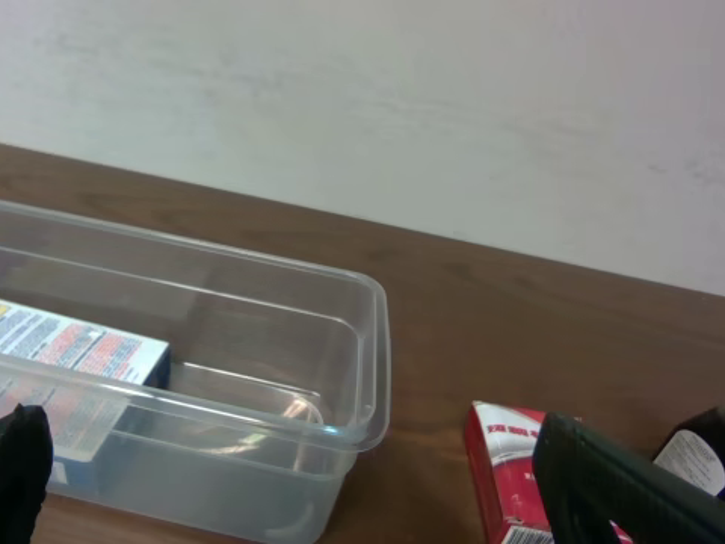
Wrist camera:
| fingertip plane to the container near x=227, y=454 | 9 cm |
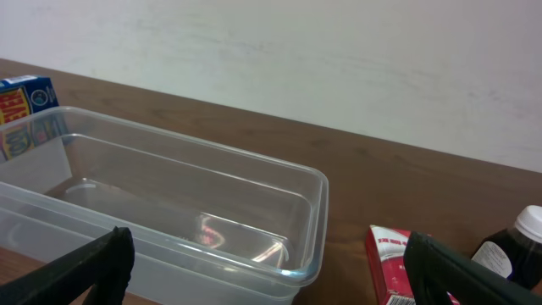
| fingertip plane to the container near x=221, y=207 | 21 cm |
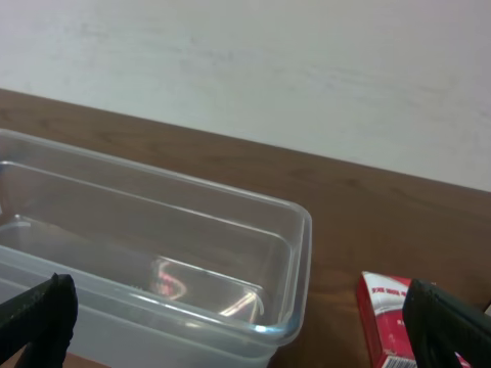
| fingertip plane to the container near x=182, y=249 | 21 cm |
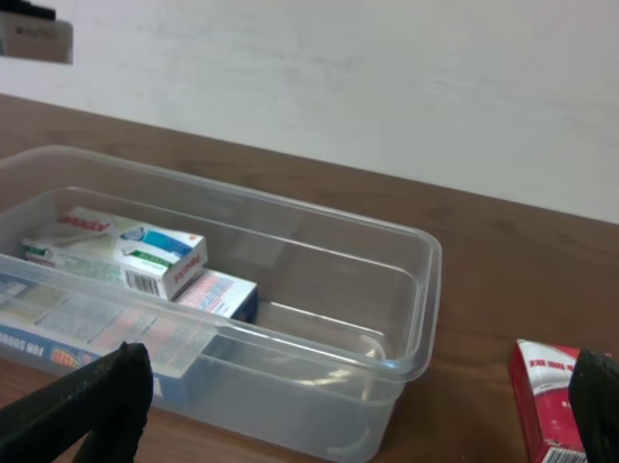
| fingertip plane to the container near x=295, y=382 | 9 cm |
